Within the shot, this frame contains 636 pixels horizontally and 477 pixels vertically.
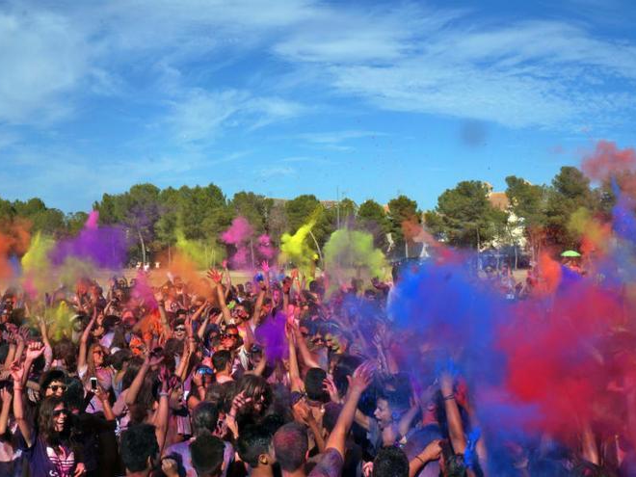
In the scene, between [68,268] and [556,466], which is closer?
[556,466]

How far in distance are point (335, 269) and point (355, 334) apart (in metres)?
15.3

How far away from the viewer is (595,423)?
4591 millimetres

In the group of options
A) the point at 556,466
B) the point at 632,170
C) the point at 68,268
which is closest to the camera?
the point at 556,466

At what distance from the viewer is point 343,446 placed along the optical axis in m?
3.91

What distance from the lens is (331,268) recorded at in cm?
2303

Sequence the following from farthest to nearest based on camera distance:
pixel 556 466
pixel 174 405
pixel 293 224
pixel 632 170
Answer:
pixel 293 224 > pixel 632 170 > pixel 174 405 > pixel 556 466

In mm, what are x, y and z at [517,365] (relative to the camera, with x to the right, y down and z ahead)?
(1675, 1066, 5501)

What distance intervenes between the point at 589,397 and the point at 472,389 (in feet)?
2.73

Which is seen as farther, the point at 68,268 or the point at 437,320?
the point at 68,268

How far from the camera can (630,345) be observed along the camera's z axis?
531 centimetres

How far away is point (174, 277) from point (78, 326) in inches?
265

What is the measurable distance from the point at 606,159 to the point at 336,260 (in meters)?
15.5

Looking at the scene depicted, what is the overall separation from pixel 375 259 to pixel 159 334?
16.2 metres

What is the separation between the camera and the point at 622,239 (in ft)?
32.5

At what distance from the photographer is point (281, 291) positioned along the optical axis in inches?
416

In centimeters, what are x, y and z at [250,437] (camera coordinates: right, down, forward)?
(-41, 119, 389)

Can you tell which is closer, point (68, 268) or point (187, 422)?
point (187, 422)

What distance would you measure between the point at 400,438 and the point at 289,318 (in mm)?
2461

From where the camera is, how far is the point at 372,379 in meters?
4.39

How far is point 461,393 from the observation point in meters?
4.52

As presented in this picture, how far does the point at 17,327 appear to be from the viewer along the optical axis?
8.84 meters

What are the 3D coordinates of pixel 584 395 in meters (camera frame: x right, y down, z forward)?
(1.95, 1.15, 4.81)
